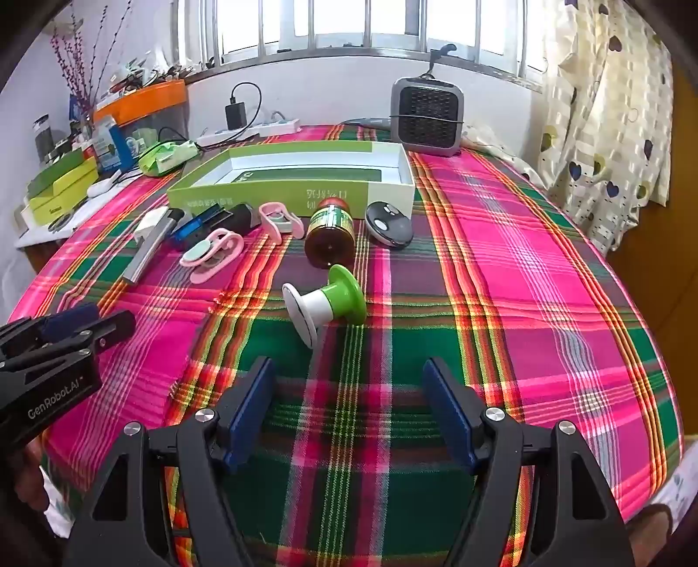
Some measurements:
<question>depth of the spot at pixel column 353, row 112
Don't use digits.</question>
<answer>fifty-seven centimetres</answer>
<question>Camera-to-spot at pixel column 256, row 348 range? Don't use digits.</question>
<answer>thirteen centimetres</answer>
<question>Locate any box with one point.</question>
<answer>column 279, row 192</answer>
